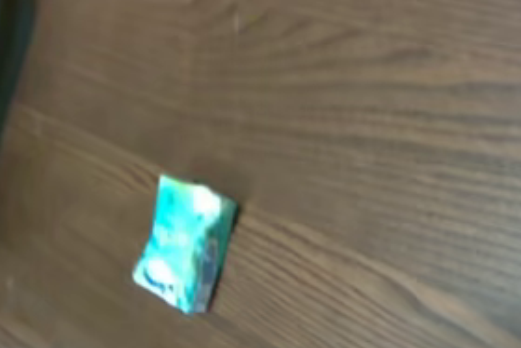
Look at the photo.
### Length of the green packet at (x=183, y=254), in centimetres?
In real life, the green packet at (x=183, y=254) is about 7.4 centimetres long.

